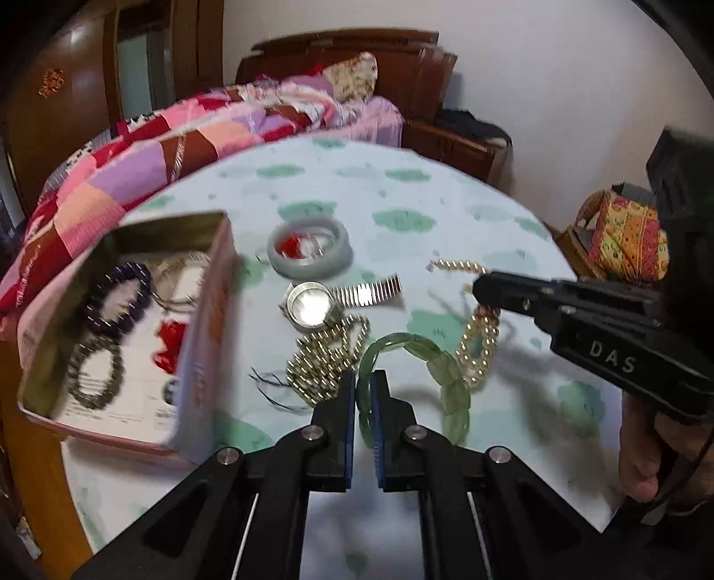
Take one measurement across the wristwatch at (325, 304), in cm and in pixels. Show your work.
Real size ≈ 8.2 cm
Edges: (281, 308), (388, 300)
Size in pixels = √((388 − 281)² + (308 − 300)²) = 107 px
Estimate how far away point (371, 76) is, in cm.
117.8
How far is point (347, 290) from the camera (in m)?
0.211
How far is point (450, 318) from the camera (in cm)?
20.7
